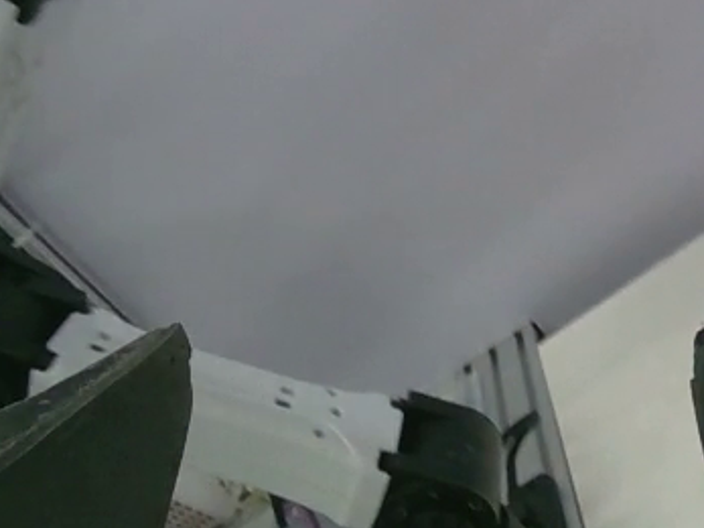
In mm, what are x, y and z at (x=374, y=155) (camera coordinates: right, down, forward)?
(22, -94, 760)

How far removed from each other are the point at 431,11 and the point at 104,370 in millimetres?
628

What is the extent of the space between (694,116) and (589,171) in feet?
0.33

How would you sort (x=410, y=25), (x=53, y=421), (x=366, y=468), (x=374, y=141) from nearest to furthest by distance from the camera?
(x=53, y=421), (x=366, y=468), (x=410, y=25), (x=374, y=141)

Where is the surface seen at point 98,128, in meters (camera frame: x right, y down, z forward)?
(-0.212, -0.115, 0.771)

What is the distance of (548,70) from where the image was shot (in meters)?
0.72

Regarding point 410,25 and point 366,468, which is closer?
point 366,468

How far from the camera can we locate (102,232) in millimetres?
814

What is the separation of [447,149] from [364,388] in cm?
25.8

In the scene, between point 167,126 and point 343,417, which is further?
point 167,126

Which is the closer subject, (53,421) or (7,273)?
(53,421)

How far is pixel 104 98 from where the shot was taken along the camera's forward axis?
75.8cm

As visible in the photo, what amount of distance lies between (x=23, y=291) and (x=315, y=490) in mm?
190

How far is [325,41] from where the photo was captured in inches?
28.40

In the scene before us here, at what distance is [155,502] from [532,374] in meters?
0.64

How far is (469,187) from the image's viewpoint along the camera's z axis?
0.77m

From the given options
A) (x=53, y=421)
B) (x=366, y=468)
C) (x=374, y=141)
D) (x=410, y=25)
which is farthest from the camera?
(x=374, y=141)

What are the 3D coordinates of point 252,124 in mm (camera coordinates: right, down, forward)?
(-82, -119, 758)

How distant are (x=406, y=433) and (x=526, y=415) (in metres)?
0.22

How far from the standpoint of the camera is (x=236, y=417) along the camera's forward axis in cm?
47.8

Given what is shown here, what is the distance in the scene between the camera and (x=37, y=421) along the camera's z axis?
0.344ft

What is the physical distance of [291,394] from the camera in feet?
1.62

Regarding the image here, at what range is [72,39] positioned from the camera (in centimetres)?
73.8
